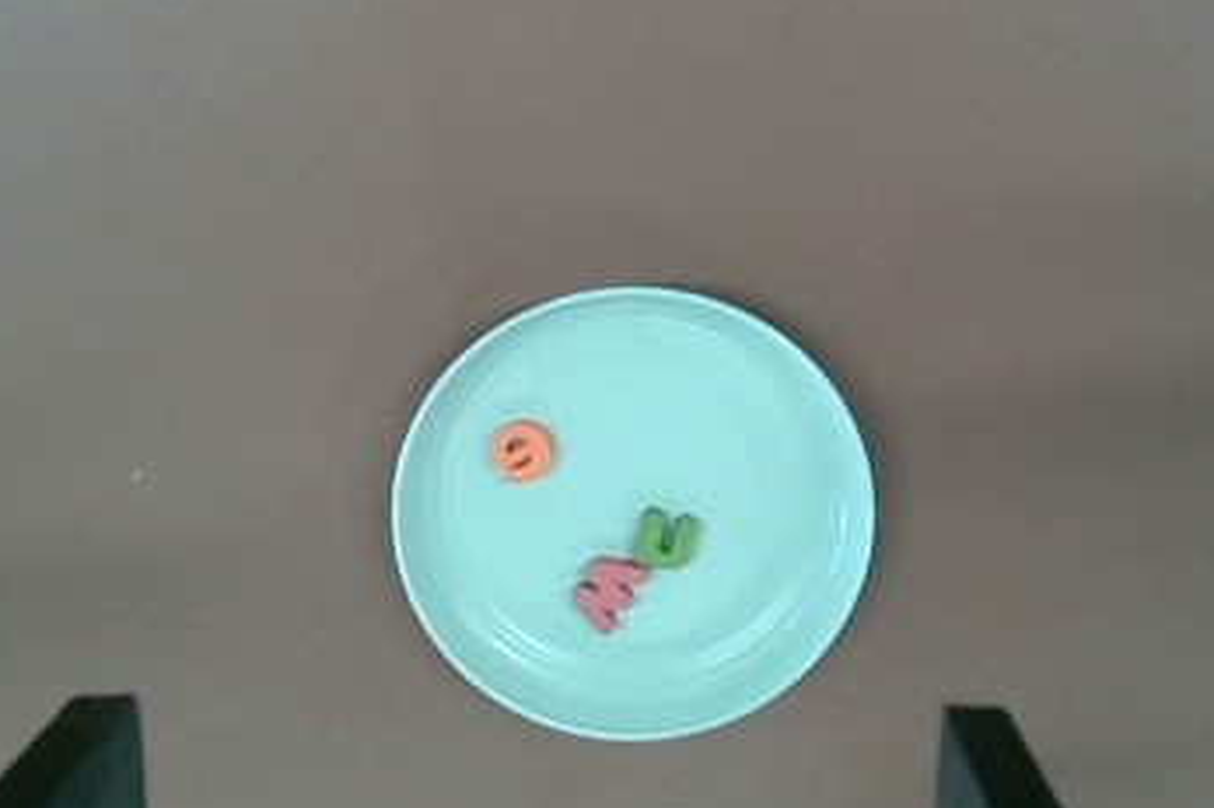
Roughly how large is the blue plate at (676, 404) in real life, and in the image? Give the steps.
Actual size ≈ 19.8 cm
Edges: (393, 514), (872, 514)
Size in pixels = 872 − 393 = 479 px
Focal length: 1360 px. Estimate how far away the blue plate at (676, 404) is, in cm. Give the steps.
Distance = focal length × actual size ÷ size in pixels = 1360 × 19.8 ÷ 479 = 56.2 cm
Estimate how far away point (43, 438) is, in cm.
57.9
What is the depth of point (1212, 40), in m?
0.54
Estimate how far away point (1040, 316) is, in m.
0.56
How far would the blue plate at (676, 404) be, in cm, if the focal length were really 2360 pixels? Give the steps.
Distance = focal length × actual size ÷ size in pixels = 2360 × 19.8 ÷ 479 = 97.6 cm
